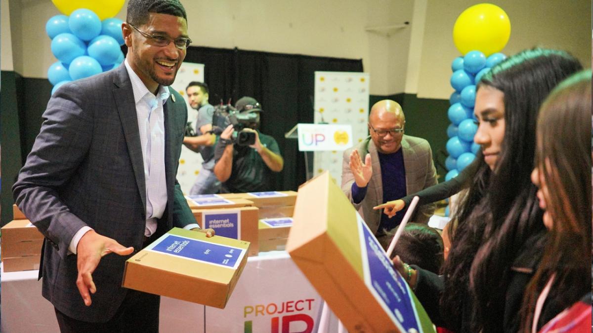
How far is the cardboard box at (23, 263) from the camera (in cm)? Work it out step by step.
Edges: (2, 265), (39, 262)
True size ≈ 17.4 cm
Size in the image = √((39 − 2)² + (265 − 262)²) = 37 px
Focal length ≈ 400 px
Distance = focal length × true size ÷ size in the image = 400 × 17.4 ÷ 37 = 188.1 cm
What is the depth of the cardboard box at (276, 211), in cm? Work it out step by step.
Edges: (259, 213), (293, 210)
True size ≈ 23.2 cm
Size in the image = √((293 − 259)² + (213 − 210)²) = 34 px
Distance = focal length × true size ÷ size in the image = 400 × 23.2 ÷ 34 = 272.9 cm
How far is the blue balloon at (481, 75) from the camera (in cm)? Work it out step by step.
Edges: (489, 67), (474, 83)
True size ≈ 21.9 cm
Size in the image = √((489 − 474)² + (83 − 67)²) = 22 px
Distance = focal length × true size ÷ size in the image = 400 × 21.9 ÷ 22 = 398.2 cm
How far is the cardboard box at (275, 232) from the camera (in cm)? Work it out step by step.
Edges: (275, 217), (275, 250)
True size ≈ 19.7 cm
Size in the image = 250 − 217 = 33 px
Distance = focal length × true size ÷ size in the image = 400 × 19.7 ÷ 33 = 238.8 cm
